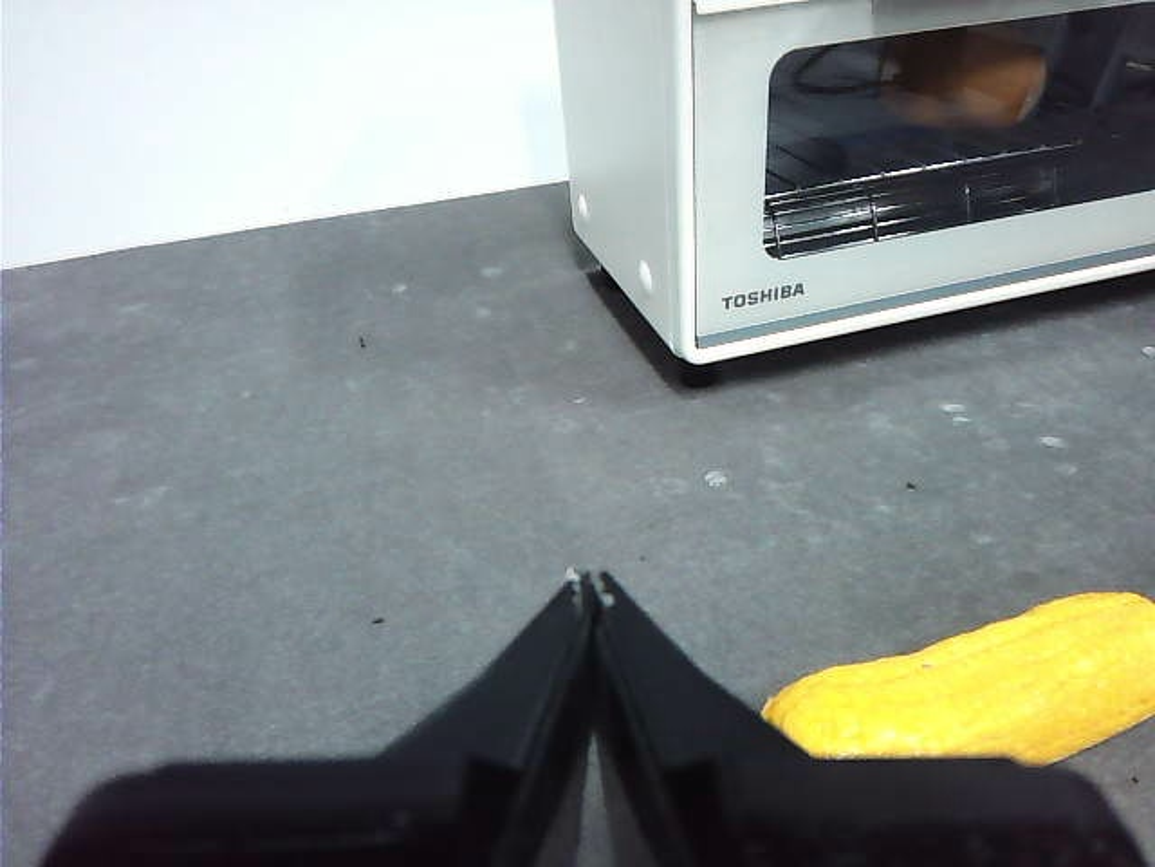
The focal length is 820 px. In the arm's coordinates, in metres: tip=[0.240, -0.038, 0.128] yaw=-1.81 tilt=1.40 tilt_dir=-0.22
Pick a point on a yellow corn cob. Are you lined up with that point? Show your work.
Yellow corn cob: at (1040, 685)
Going straight down, the gripper lands: below the image
Gap right in the image ≈ 0.103 m
Gap up in the image ≈ 0.054 m
Image right, in the arm's axes = (cos(yaw), sin(yaw)) = (cos(-1.81), sin(-1.81)) = (-0.237, -0.972)
Image up, in the arm's axes = (-sin(yaw), cos(yaw)) = (0.972, -0.237)
Move = gap right × image right + gap up × image up = 0.103 × (-0.237, -0.972) + 0.054 × (0.972, -0.237) = (0.028, -0.113) m
New position = tip + move = (0.240, -0.038) + (0.028, -0.113) = (0.268, -0.151) m
Distance to move = √(0.028² + (-0.113)²) = 0.116 m
Lined up (within 0.02 m)? 0.116 ≥ 0.02, so no
